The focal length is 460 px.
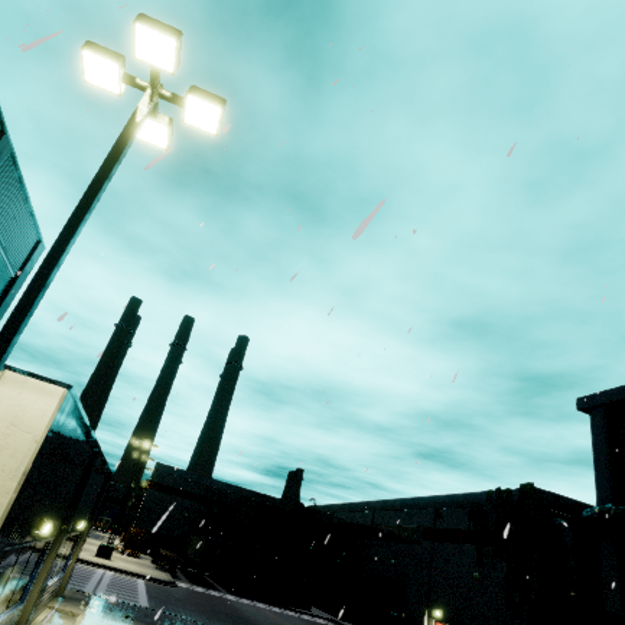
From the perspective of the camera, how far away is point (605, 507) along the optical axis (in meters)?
23.7

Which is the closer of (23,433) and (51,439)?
(23,433)

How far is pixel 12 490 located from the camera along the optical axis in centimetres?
637

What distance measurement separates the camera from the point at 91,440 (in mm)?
11885

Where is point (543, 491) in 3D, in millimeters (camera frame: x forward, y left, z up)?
(29480, -14025, -10907)

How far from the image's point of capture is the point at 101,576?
99.6 ft

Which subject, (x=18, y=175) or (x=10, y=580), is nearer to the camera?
(x=10, y=580)

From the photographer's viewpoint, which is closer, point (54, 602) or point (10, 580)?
point (10, 580)

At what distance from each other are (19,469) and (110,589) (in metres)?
25.0

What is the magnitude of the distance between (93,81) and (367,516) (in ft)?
162

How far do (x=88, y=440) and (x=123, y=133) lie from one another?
27.8 ft

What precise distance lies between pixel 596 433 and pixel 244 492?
1947 inches

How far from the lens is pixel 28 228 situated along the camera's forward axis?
22.3 m

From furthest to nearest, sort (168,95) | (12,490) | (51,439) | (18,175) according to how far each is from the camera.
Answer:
(18,175) → (168,95) → (51,439) → (12,490)

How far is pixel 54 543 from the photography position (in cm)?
1273

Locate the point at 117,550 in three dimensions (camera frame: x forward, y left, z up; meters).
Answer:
(52.88, 22.72, -27.38)

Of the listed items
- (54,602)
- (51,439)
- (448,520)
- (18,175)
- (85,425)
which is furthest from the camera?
(448,520)

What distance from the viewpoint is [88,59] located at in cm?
737

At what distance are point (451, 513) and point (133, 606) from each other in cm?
2434

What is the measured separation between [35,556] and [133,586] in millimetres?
22104

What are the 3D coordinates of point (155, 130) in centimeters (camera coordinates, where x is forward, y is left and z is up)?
(845, 299, 344)

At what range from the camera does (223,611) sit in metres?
30.4

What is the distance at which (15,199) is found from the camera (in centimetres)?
1997
